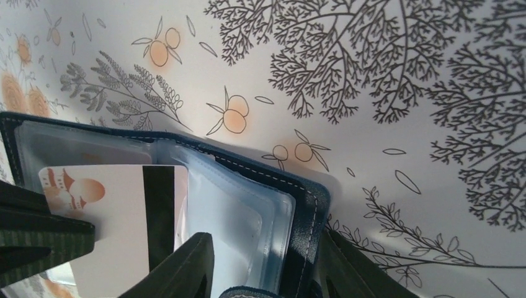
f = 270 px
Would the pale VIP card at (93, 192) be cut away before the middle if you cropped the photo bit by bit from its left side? yes
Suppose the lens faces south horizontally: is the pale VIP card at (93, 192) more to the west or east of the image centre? east
